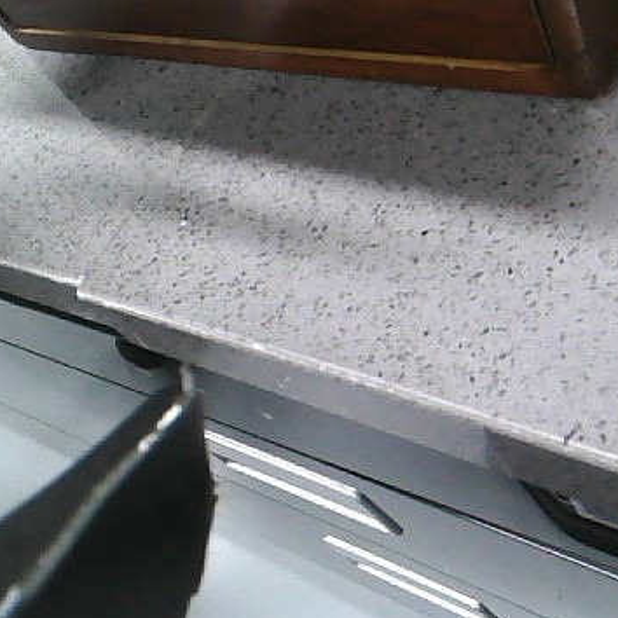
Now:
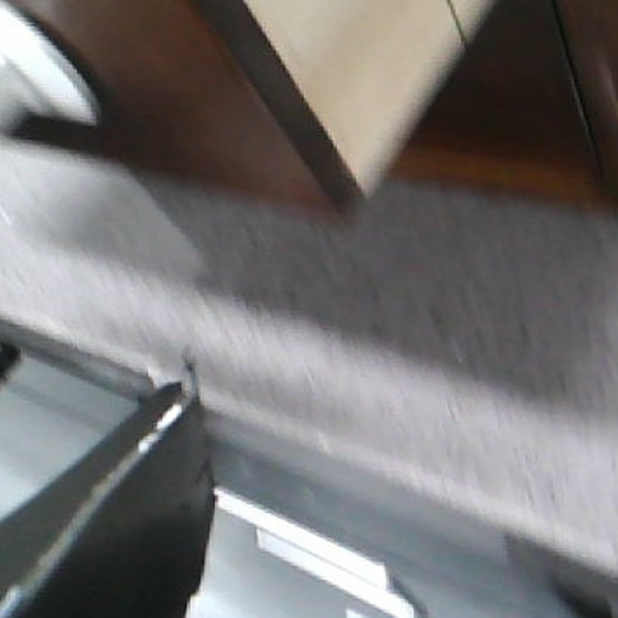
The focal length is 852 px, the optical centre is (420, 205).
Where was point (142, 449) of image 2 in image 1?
on the gripper
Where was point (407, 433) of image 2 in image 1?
[349, 331]
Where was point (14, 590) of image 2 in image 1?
on the gripper
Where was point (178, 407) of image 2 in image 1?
on the gripper
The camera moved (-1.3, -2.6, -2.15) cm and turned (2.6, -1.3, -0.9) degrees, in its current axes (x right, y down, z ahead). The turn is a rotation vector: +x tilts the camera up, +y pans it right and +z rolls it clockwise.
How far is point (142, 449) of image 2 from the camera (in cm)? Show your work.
In image 1: it moves with the camera, so can't triangulate
Estimated depth: about 9.4 cm
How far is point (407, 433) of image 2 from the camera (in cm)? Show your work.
In image 1: (349, 331)
Lens distortion: small
With the camera's turn undone = (349, 331) rotated by (-2.6, 1.3, 0.9) degrees = (366, 370)
Shift in y = 370 - 433 = -63 px
Pixels from centre = 370 - 205 = 165 px
Depth = (focal length * move down - pixels from centre * move ahead) / shift = (852 * (-2.6) - 165 * (-2.15)) / (-63) = (-2215.2 - (-354.75)) / (-63) = -1860.45 / (-63) = 29.5 cm
